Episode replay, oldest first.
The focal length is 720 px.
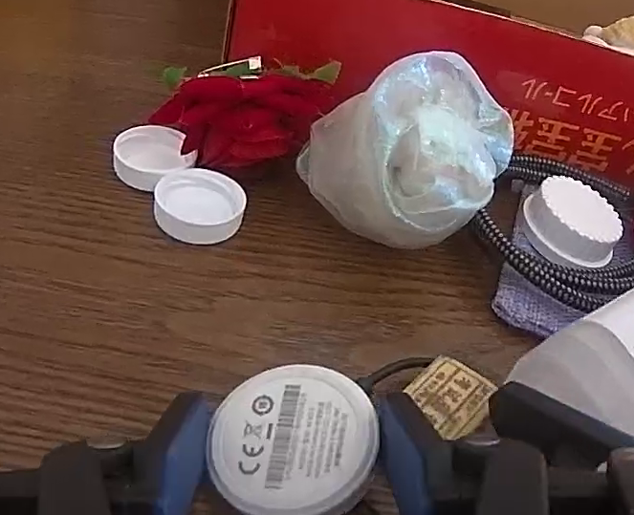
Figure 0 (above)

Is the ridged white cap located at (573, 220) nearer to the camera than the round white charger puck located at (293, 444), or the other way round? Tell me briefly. Should be the round white charger puck.
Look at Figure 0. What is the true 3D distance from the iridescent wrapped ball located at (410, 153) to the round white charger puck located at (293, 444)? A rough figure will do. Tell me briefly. Looks like 10 cm.
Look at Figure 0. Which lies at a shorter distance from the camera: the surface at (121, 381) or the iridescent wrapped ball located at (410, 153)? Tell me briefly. The surface at (121, 381), it seems.
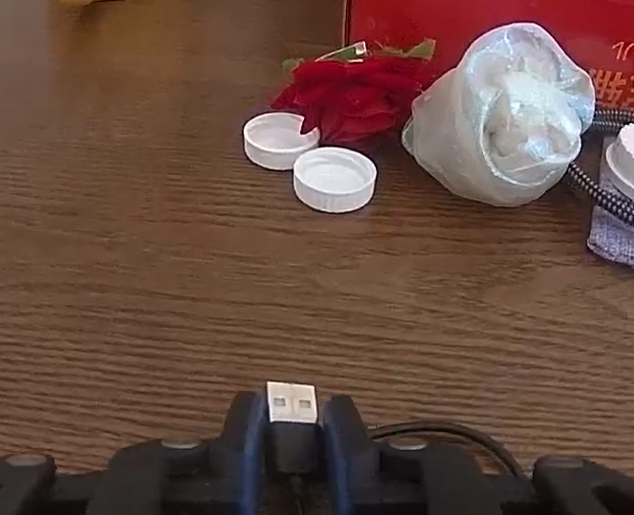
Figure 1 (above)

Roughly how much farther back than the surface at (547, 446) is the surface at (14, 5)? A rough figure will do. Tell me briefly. About 22 cm.
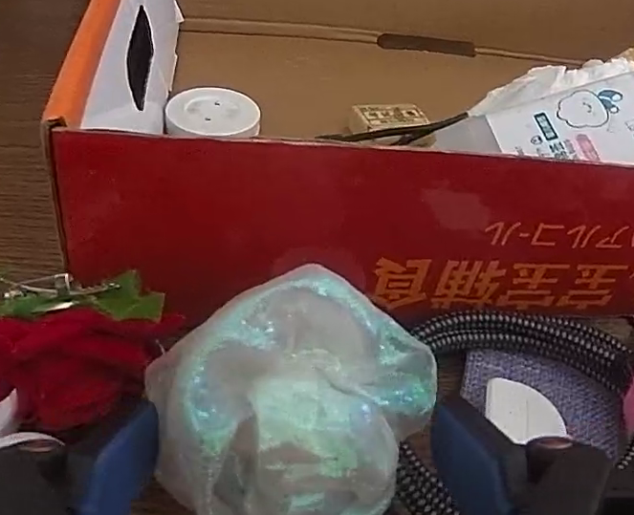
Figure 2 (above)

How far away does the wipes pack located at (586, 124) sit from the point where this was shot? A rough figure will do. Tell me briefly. Maybe 22 cm.
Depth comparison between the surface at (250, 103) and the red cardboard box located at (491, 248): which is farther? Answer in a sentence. The farther one is the surface at (250, 103).
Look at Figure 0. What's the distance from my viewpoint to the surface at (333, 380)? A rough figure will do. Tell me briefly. About 15 cm from the camera.
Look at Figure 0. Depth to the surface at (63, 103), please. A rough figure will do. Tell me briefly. 27 cm or so.
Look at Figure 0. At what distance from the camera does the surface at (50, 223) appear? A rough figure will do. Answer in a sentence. The surface at (50, 223) sits about 22 cm away.
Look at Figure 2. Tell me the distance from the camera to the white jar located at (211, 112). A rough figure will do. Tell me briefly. 30 cm.
